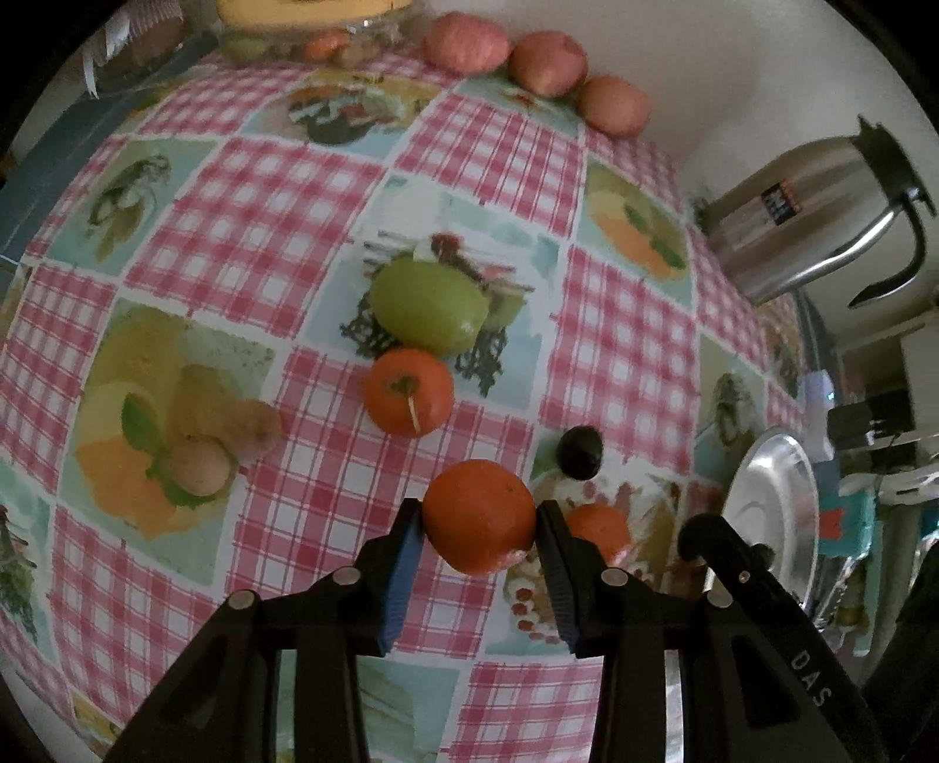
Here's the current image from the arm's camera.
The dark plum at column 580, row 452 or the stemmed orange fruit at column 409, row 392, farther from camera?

When the dark plum at column 580, row 452 and the stemmed orange fruit at column 409, row 392 are compared by camera distance, the farther is the dark plum.

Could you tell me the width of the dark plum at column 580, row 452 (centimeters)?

Measured across, the dark plum at column 580, row 452 comes to 2.3 cm.

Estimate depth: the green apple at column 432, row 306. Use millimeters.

The green apple at column 432, row 306 appears at a camera distance of 139 mm.

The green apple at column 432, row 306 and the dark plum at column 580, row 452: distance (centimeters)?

A string stretched from the green apple at column 432, row 306 to the dark plum at column 580, row 452 would measure 9.3 cm.

